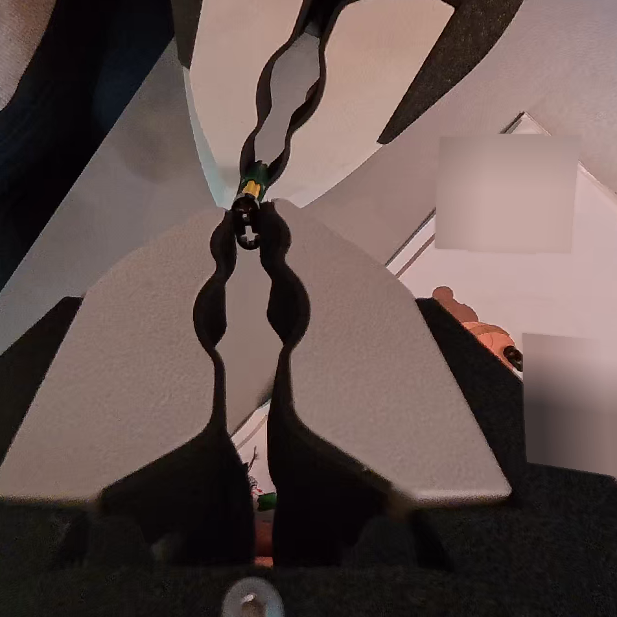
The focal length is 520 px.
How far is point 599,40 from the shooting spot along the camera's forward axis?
225mm

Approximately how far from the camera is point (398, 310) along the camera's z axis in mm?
95

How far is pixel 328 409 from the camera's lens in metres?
0.077

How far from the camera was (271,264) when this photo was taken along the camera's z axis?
0.403 feet

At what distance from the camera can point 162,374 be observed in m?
0.079

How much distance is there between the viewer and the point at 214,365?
81 mm

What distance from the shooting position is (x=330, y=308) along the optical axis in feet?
0.307

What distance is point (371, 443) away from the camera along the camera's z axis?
7.3 centimetres

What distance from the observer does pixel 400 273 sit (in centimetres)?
26.3
